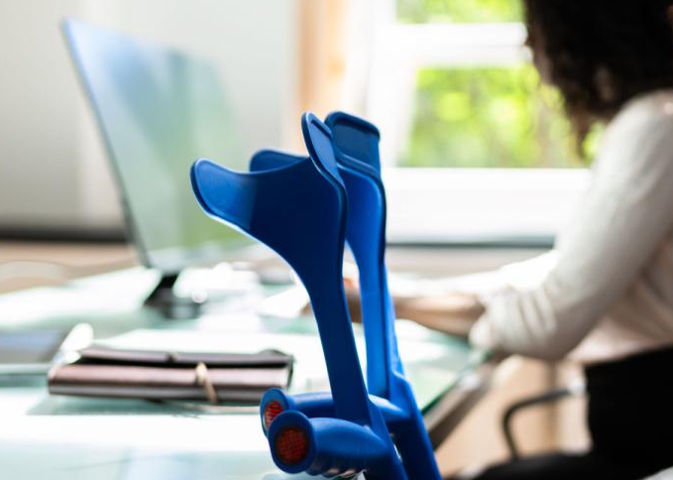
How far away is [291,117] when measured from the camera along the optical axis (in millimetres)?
2804

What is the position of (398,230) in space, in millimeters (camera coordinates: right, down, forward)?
(157, -24, 2820)

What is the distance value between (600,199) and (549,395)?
16.9 inches

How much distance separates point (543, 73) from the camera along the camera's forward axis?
1.60 metres

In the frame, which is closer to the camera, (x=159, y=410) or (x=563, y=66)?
(x=159, y=410)

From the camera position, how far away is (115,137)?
155 cm

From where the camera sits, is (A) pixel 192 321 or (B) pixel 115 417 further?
(A) pixel 192 321

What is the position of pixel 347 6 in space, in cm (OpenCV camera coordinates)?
(3, -56, 271)

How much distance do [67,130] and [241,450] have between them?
2.22 meters

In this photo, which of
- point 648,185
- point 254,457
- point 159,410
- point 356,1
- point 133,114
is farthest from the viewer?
point 356,1

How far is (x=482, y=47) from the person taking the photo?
292 cm

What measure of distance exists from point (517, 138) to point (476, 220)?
276mm

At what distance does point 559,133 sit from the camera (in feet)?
9.66

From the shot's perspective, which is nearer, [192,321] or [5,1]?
[192,321]

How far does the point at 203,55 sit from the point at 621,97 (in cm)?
156

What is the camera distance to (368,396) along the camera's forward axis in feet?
2.47

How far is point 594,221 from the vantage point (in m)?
1.38

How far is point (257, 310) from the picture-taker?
1.75m

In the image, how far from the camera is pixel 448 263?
2492 millimetres

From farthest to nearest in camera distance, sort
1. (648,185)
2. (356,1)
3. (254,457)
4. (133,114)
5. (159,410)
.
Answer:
(356,1), (133,114), (648,185), (159,410), (254,457)

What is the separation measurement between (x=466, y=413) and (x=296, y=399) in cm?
63

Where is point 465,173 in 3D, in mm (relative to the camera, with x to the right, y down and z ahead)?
(340, -177, 2963)

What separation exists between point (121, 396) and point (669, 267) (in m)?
0.73
